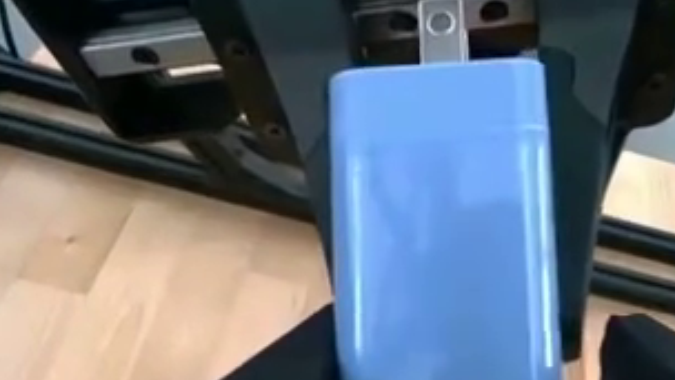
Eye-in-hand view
Please report the distance between the lens and pixel (52,25). In millimetres, please. Number only.
=> 163
camera distance: pixel (567,118) less than pixel (631,234)? Yes or no?
=> Yes
Along the viewing direction, how far away is pixel (391,334) (millimetres)? Number only.
=> 87
How far off is pixel (245,183) from whoever took this picture (millimetres)? Number only.
=> 553
Could you estimate how far pixel (616,303) is from the camera (millimetres)? Number only.
=> 554
